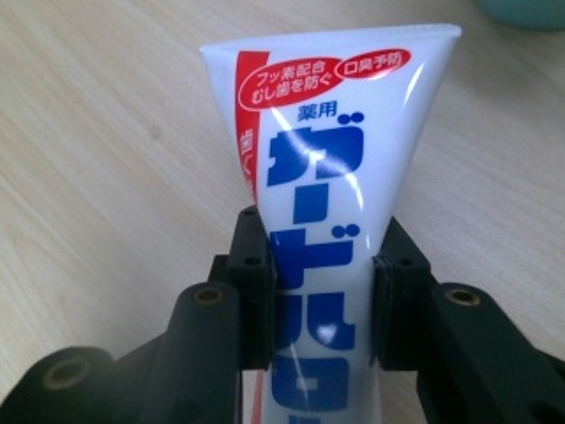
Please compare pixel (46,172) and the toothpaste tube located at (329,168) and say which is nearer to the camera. the toothpaste tube located at (329,168)
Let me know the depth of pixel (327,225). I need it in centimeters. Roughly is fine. 8 cm
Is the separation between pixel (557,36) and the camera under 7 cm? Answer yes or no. no
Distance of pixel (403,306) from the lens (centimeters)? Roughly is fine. 8 cm
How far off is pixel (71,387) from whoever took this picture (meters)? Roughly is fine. 0.05 m
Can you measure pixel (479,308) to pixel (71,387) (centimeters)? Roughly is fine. 7 cm
